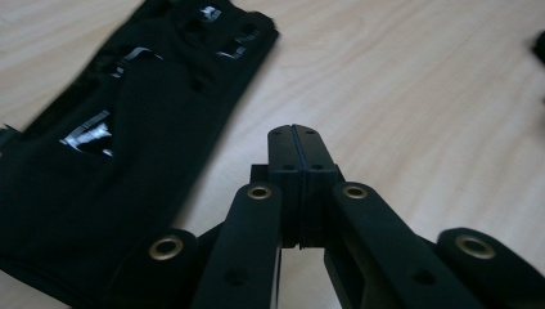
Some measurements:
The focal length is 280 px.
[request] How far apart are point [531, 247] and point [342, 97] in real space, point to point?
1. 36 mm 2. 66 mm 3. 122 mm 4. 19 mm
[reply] 3
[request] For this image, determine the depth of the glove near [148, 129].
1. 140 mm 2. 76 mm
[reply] 1
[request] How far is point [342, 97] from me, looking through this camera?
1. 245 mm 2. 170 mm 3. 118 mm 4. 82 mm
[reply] 2
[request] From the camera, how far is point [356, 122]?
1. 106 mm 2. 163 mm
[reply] 2
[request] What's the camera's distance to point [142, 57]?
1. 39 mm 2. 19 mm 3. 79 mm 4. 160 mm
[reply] 4
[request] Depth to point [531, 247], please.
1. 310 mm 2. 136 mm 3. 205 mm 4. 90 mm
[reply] 2
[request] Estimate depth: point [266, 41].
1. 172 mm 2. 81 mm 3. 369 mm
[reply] 1
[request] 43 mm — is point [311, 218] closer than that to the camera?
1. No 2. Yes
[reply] 1
